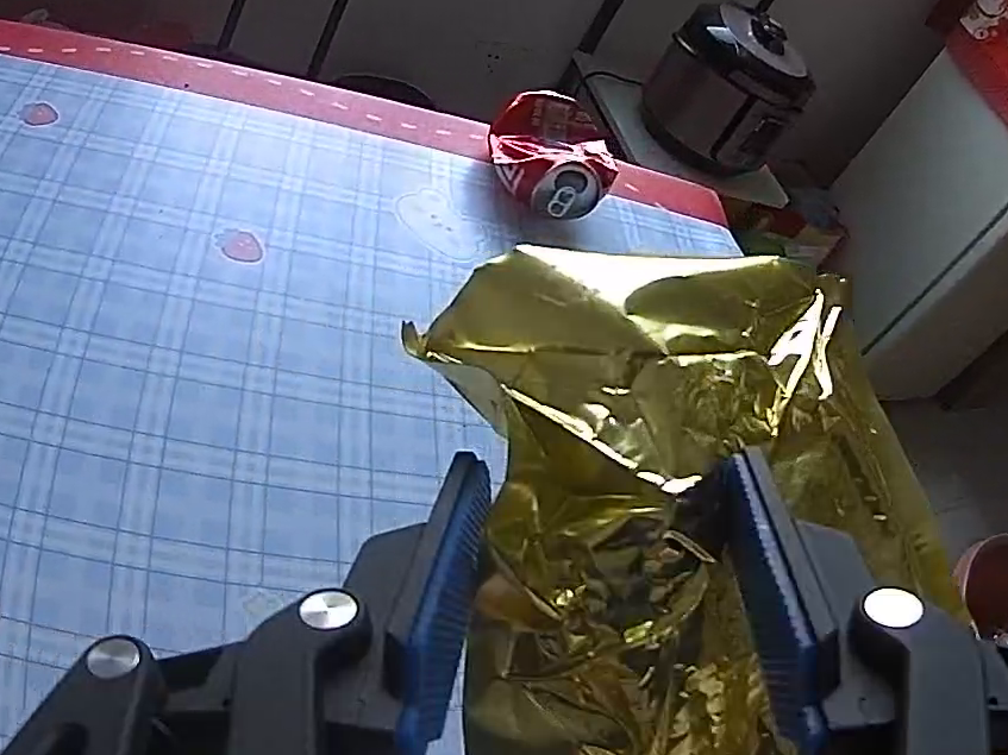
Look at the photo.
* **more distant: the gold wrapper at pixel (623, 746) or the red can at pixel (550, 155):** the red can
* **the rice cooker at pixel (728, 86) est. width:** 0.263 metres
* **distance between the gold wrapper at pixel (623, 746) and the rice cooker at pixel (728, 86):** 1.222 metres
